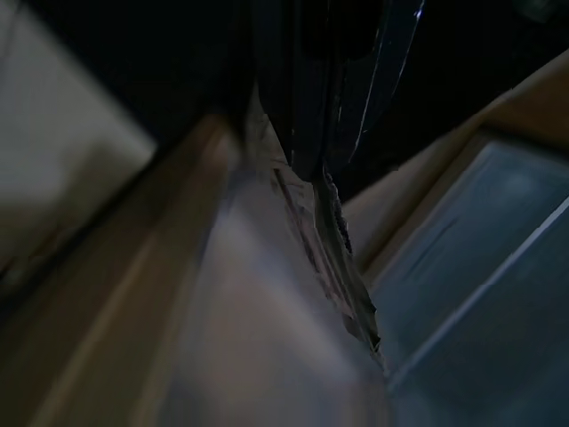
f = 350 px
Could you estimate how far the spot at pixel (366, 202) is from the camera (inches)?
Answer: About 32.4 inches.
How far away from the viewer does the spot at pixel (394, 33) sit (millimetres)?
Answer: Looks like 63 millimetres.
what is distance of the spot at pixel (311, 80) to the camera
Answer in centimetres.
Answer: Estimated at 6.8 centimetres.
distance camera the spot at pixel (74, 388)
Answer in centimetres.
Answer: Approximately 12.5 centimetres.
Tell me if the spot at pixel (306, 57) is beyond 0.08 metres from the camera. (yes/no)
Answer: No.
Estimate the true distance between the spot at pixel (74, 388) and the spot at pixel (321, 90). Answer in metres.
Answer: Approximately 0.130 metres.
